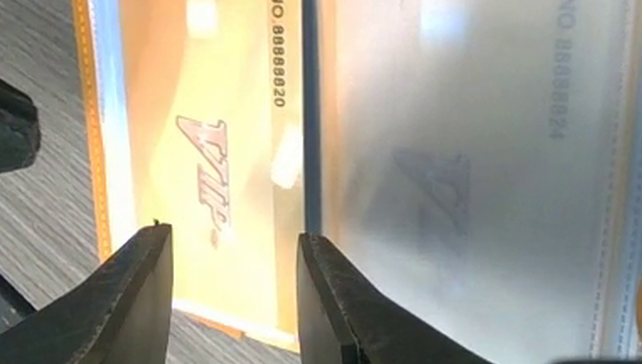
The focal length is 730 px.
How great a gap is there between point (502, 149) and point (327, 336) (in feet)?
0.192

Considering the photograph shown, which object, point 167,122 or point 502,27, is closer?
point 502,27

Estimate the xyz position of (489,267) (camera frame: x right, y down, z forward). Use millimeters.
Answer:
(32, 16, 144)

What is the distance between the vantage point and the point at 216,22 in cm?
16.1

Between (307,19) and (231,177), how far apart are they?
0.043 meters

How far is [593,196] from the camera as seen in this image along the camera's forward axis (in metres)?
0.131

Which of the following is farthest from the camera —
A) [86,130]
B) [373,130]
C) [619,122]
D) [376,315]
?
[86,130]

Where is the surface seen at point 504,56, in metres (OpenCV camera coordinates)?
(0.032, -0.022, 0.132)

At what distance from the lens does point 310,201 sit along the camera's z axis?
162 millimetres

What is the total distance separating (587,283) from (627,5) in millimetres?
48

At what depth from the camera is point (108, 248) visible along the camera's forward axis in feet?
0.720

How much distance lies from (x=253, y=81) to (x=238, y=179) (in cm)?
2.4

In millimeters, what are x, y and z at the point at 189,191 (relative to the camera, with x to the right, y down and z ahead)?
(-33, 2, 180)

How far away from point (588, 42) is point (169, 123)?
0.098 m

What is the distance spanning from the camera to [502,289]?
14.4cm

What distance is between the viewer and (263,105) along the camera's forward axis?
16.1cm

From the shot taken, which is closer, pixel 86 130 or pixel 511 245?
pixel 511 245

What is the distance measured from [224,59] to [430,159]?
52 mm

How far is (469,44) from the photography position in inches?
5.30

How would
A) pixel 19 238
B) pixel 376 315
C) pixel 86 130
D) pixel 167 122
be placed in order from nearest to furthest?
pixel 376 315 < pixel 167 122 < pixel 86 130 < pixel 19 238

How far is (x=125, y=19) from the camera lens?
177mm

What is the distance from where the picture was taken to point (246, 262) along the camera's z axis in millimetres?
176

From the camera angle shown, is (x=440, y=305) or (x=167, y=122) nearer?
(x=440, y=305)
